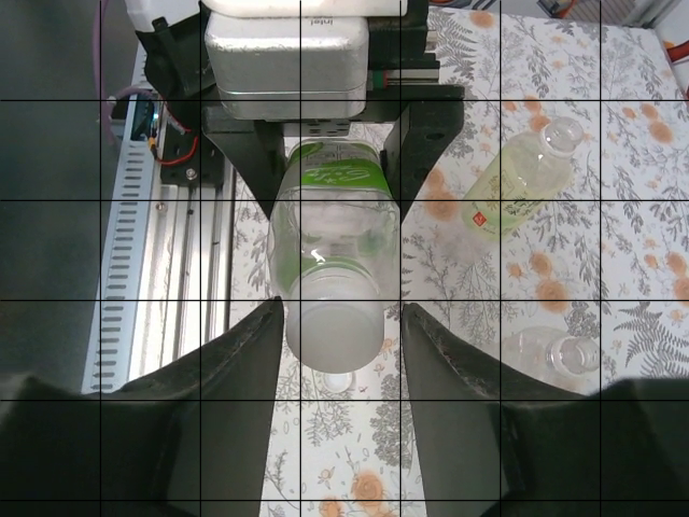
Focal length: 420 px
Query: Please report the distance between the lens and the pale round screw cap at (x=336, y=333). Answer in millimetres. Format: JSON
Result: {"estimate_mm": 134}
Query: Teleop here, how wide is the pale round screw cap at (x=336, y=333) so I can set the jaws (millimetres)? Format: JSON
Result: {"estimate_mm": 31}
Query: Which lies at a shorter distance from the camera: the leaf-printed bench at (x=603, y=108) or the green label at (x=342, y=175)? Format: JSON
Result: {"estimate": "green label"}
